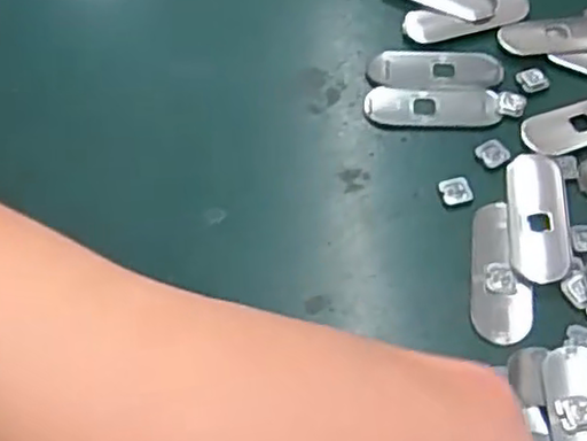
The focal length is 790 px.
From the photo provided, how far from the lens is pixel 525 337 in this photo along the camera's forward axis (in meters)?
0.24

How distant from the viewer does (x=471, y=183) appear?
0.27 m

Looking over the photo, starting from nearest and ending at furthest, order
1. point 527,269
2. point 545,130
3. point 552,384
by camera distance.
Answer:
point 552,384, point 527,269, point 545,130

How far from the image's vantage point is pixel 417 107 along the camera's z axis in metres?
0.29

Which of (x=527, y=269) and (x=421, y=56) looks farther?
(x=421, y=56)

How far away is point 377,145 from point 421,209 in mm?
32

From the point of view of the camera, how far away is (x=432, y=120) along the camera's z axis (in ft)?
0.95

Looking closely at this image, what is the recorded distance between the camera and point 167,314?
0.15m

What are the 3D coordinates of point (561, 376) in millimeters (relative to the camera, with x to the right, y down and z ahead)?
(79, 46, 232)

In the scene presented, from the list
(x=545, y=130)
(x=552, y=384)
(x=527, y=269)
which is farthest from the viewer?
(x=545, y=130)

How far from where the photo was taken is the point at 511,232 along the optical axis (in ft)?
0.86

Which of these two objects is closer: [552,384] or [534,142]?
[552,384]

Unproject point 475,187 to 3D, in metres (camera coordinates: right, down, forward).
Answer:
(0.063, -0.011, 0.273)

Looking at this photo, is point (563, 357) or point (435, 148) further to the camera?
point (435, 148)

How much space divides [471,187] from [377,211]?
0.03 m

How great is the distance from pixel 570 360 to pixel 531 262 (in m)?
0.04

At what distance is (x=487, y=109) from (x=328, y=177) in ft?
0.21

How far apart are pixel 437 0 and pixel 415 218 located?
10.0 cm

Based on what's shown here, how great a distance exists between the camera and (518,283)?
0.25 metres

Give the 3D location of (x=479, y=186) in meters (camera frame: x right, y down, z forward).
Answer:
(0.064, -0.012, 0.273)

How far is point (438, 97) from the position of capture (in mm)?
294

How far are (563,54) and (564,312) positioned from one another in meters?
0.11

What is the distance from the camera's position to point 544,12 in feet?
1.02
